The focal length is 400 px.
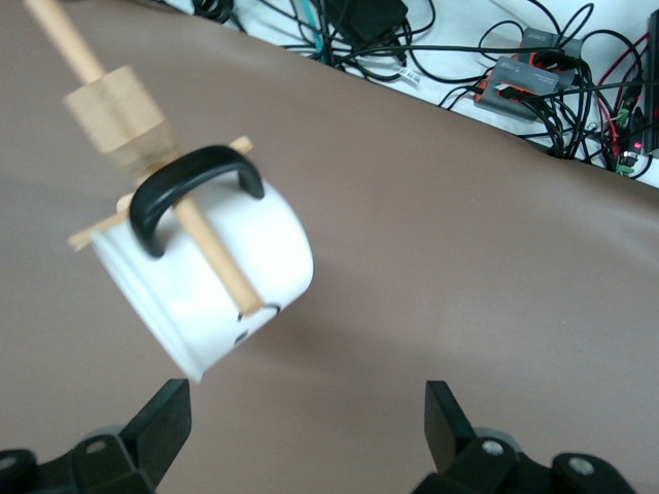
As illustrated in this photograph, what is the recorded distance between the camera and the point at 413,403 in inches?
19.56

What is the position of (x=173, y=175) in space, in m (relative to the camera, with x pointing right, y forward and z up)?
(-0.064, 0.159, 0.030)

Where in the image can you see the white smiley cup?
(206,279)

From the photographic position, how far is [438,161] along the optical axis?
54.4cm

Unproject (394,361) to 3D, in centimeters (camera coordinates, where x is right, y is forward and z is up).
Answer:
(7.8, 49.9, -13.8)

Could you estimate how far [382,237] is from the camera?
51.5 cm

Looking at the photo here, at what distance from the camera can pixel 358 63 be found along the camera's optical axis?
54.4cm

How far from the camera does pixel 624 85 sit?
593 millimetres

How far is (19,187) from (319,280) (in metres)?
0.352

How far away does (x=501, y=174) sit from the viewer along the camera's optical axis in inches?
22.08

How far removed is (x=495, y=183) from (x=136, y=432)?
0.547 m

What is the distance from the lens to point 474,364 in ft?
1.702

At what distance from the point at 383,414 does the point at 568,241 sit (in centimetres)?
36.0

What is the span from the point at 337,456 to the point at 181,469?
175 millimetres

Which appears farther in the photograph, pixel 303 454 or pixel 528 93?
pixel 528 93

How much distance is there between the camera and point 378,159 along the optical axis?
52.8 cm

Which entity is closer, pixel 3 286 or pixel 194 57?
pixel 3 286
